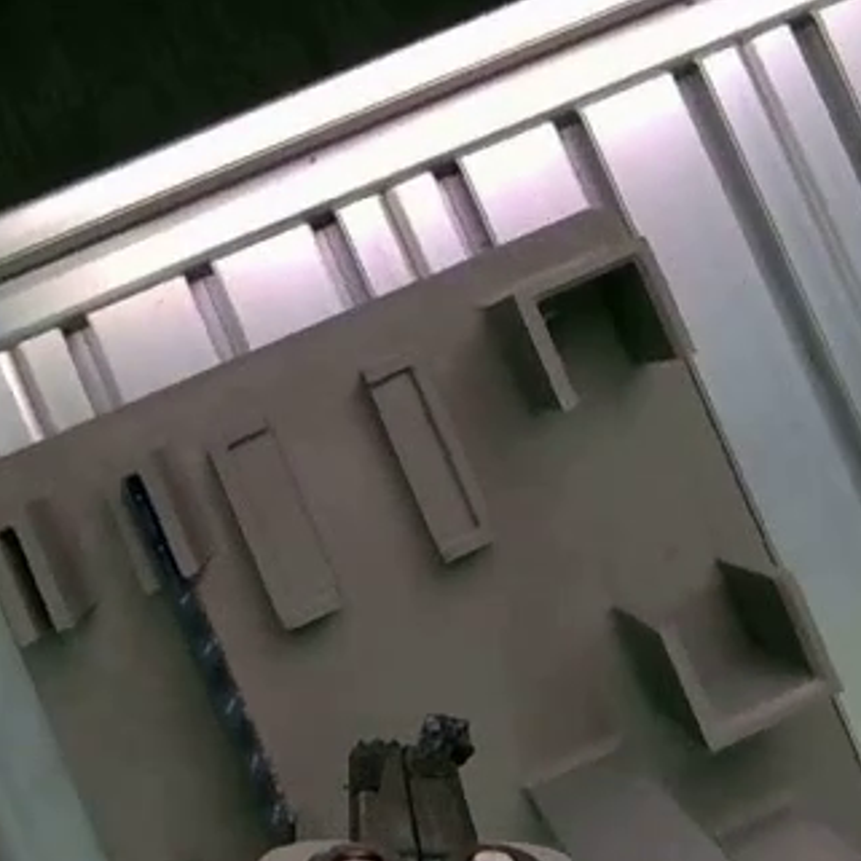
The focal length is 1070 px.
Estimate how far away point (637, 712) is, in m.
0.303
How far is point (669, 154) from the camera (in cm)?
31.9
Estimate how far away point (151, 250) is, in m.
0.313
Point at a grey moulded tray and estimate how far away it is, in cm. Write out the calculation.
Pixel: (457, 500)
Opposite edges: (102, 839), (772, 556)
Size in pixels = sqrt((772 - 102)^2 + (839 - 556)^2) = 727 px
Real size: about 20.7 cm
Depth = focal length * real size / size in pixels = 1070 * 20.7 / 727 = 30.5 cm
